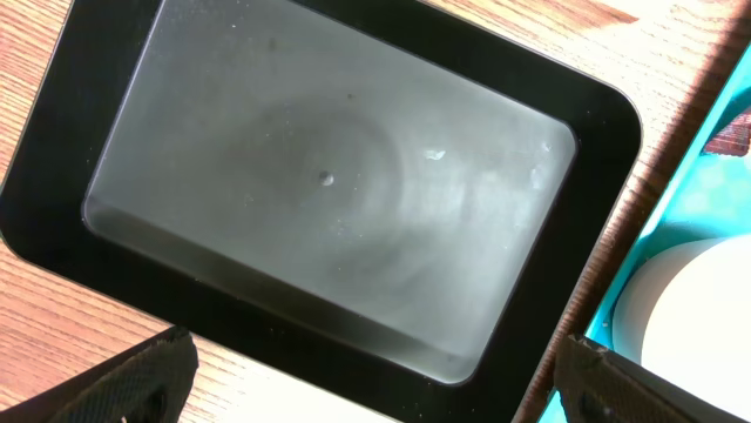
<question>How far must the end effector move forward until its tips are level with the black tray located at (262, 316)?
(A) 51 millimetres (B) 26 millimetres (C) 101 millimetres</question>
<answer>C</answer>
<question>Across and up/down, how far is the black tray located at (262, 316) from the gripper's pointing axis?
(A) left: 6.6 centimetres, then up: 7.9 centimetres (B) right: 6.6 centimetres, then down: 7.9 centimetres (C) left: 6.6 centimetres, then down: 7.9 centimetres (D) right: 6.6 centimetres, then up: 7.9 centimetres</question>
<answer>C</answer>
